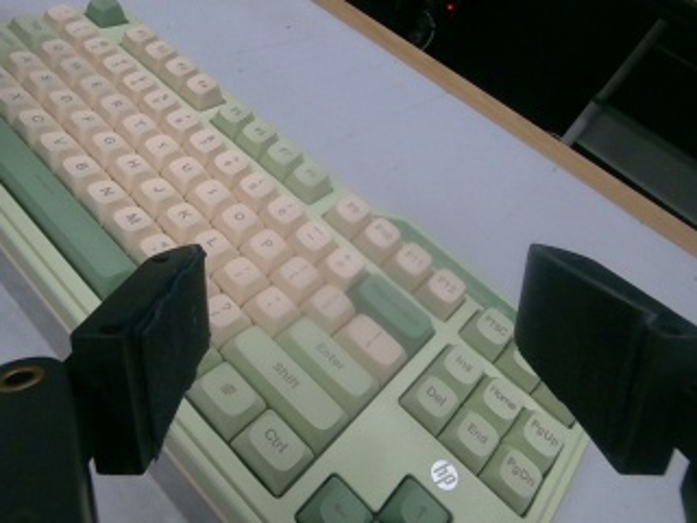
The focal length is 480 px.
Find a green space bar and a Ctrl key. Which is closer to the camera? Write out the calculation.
Green space bar: at (101, 262), depth ~ 18.0 cm
Ctrl key: at (271, 447), depth ~ 15.2 cm
Comparison: 15.2 < 18.0
Closer to the camera: Ctrl key
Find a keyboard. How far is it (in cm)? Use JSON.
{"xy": [369, 412], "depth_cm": 17.5}
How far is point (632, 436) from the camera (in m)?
0.072
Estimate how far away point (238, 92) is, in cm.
33.7
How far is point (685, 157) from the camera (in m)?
1.377
